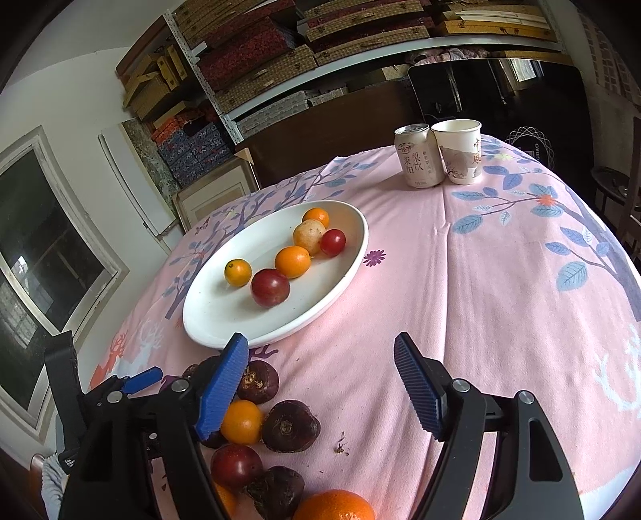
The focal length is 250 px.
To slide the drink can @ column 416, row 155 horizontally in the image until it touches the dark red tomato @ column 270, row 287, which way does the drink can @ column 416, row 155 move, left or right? left
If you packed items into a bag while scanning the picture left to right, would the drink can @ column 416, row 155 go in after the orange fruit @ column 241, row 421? yes
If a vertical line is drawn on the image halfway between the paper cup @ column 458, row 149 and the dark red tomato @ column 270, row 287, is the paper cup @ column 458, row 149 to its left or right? right
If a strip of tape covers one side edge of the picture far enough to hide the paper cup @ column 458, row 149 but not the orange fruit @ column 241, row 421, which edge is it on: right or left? right
